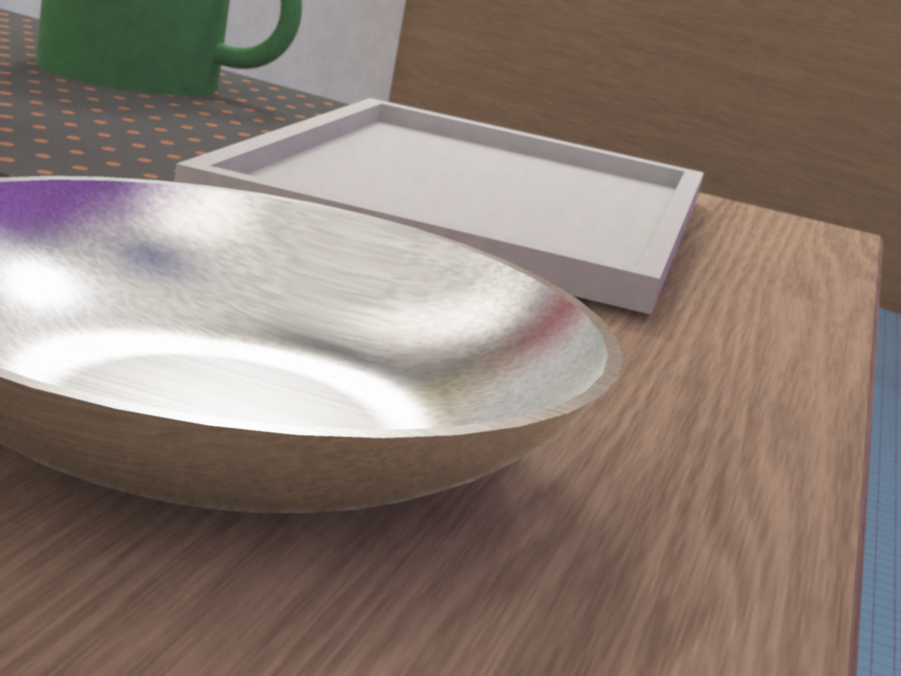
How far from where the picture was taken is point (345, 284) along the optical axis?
1.120ft

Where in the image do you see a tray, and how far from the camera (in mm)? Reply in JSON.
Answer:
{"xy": [478, 192], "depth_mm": 538}

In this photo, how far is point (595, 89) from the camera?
4.407m

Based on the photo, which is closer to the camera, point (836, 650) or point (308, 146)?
point (836, 650)

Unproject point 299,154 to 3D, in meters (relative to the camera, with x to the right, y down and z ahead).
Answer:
(-0.058, -0.071, 0.544)

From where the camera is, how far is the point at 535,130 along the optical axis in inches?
179.60

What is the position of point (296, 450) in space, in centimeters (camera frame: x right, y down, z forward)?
(-2.3, 1.7, 21.2)

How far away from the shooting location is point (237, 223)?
34.6 cm

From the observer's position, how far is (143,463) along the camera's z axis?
0.216 metres

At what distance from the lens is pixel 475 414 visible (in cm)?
29.7

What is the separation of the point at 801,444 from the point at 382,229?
4.59 inches

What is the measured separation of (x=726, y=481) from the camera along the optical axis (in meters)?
0.314

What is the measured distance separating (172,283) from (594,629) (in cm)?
14.6

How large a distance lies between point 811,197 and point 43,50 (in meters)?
3.622

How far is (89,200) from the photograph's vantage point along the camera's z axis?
331 mm

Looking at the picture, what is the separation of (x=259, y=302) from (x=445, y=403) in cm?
5.9

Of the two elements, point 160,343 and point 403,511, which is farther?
point 160,343
